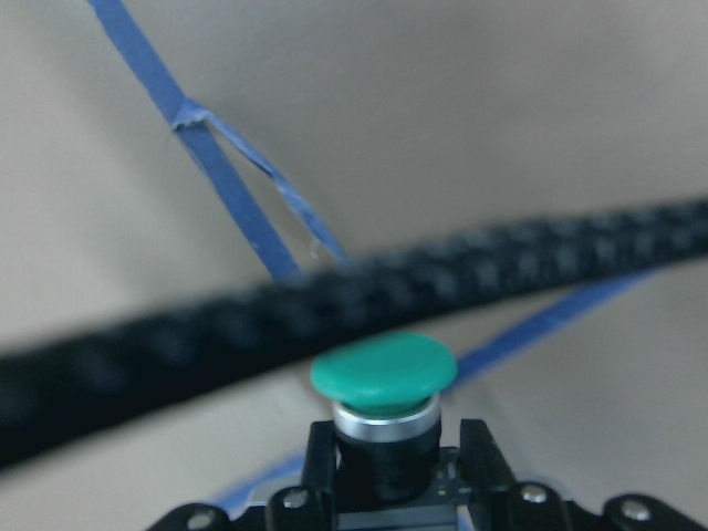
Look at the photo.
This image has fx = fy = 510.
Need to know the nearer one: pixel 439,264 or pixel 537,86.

pixel 439,264

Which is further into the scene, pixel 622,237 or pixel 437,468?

pixel 622,237

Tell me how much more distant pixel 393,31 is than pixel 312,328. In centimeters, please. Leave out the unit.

5.6

